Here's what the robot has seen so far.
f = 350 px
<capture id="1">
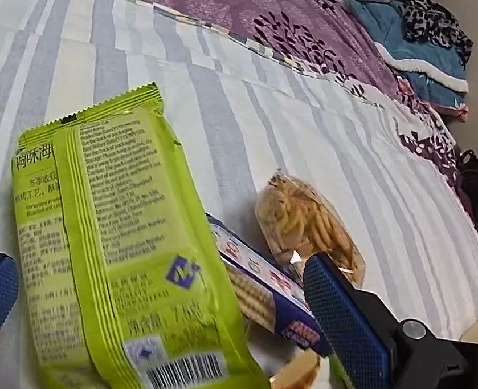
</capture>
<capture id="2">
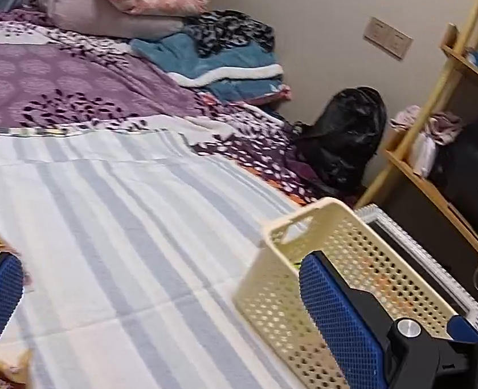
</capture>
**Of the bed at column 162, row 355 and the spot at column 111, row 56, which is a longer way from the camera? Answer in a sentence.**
Of the two, the bed at column 162, row 355 and the spot at column 111, row 56, the farther is the spot at column 111, row 56.

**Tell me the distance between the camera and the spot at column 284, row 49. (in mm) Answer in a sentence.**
Relative to the camera, the spot at column 284, row 49 sits at a depth of 1336 mm.

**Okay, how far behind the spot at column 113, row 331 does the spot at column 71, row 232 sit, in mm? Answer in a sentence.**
From the camera, the spot at column 71, row 232 is more distant than the spot at column 113, row 331 by 75 mm.

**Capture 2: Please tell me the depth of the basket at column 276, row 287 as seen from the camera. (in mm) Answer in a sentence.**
The depth of the basket at column 276, row 287 is 345 mm.

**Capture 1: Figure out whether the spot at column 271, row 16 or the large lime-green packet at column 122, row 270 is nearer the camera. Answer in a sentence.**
From the camera's viewpoint, the closer of the large lime-green packet at column 122, row 270 and the spot at column 271, row 16 is the large lime-green packet at column 122, row 270.

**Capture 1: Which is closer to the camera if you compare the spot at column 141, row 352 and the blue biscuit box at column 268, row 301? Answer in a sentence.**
Of the spot at column 141, row 352 and the blue biscuit box at column 268, row 301, nearest the camera position is the spot at column 141, row 352.

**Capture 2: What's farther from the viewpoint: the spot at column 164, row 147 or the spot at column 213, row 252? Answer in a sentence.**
Between the spot at column 213, row 252 and the spot at column 164, row 147, the one that lies farther from the camera is the spot at column 164, row 147.

